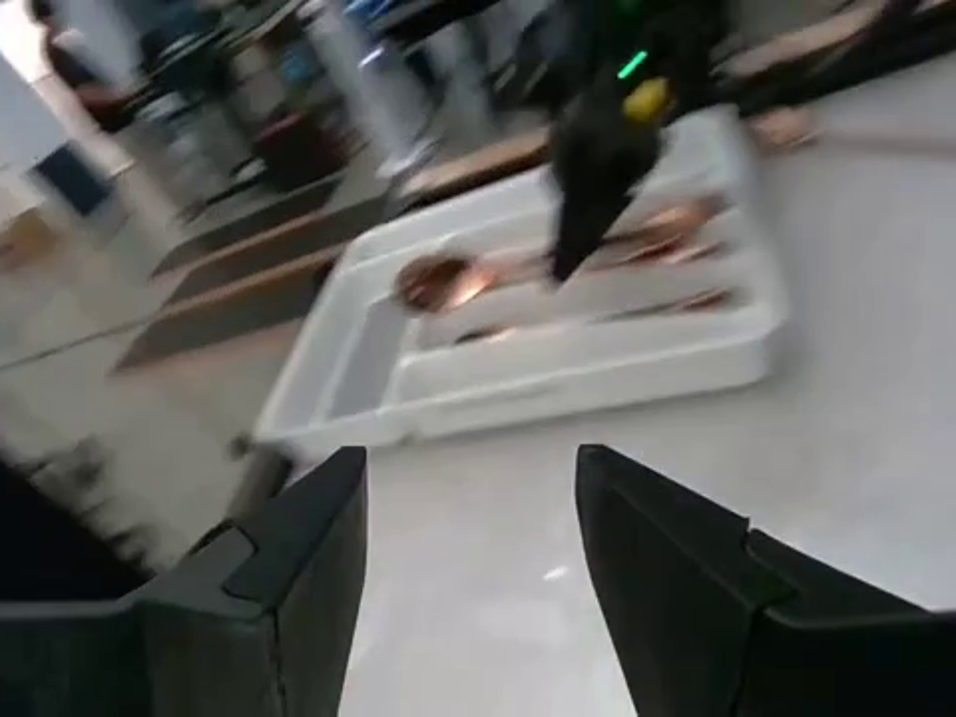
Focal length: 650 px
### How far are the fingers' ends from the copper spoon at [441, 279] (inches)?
roughly 13.3 inches

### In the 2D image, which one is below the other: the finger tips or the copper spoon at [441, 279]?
the finger tips

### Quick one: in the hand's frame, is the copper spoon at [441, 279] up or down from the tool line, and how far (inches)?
1.6 inches down

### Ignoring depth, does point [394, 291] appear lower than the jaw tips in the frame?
no

